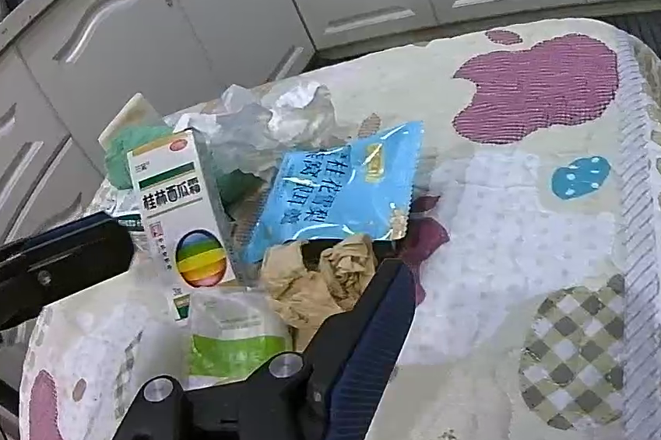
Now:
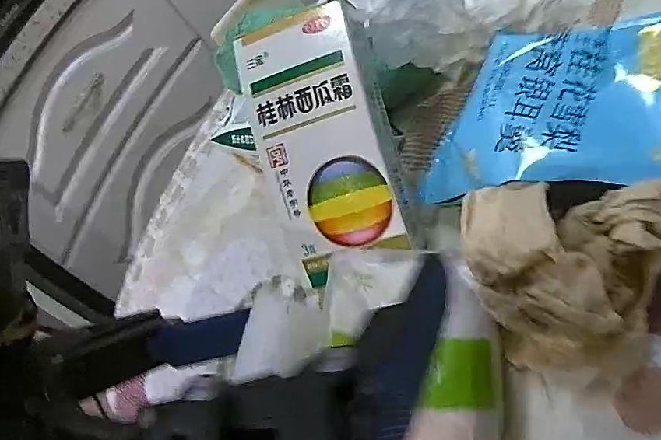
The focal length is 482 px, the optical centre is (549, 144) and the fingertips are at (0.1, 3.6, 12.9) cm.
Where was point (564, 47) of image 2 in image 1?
[323, 159]
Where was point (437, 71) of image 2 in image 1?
[256, 176]
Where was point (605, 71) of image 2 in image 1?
[346, 173]
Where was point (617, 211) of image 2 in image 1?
[339, 251]
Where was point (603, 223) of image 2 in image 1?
[333, 260]
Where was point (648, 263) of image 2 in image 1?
[360, 282]
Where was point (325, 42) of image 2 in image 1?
[183, 156]
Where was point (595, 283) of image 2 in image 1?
[324, 289]
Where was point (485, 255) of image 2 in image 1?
[271, 279]
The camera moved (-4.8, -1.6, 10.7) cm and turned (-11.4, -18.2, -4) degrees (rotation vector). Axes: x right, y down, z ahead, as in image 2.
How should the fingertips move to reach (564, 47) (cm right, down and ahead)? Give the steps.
Match in image 1: (323, 159)
Lens distortion: too large to triangulate
Estimated depth ≈ 17.2 cm
Right of the camera = (x − centre x) × depth / focal length = (564 − 549) × 17.2 / 482 = 0.5 cm
Down from the camera = (y − centre y) × depth / focal length = (47 − 144) × 17.2 / 482 = -3.5 cm
From the fingertips = (right, down, depth) − fingertips = (0.5, -3.5, 17.2) − (0.1, 3.6, 12.9) = (0.4, -7.1, 4.3) cm
Between the fingers? no
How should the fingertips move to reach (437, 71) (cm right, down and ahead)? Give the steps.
Match in image 1: (256, 176)
Lens distortion: too large to triangulate
Estimated depth ≈ 24.1 cm
Right of the camera = (x − centre x) × depth / focal length = (437 − 549) × 24.1 / 482 = -5.6 cm
Down from the camera = (y − centre y) × depth / focal length = (71 − 144) × 24.1 / 482 = -3.7 cm
From the fingertips = (right, down, depth) − fingertips = (-5.6, -3.7, 24.1) − (0.1, 3.6, 12.9) = (-5.7, -7.3, 11.2) cm
Between the fingers? no
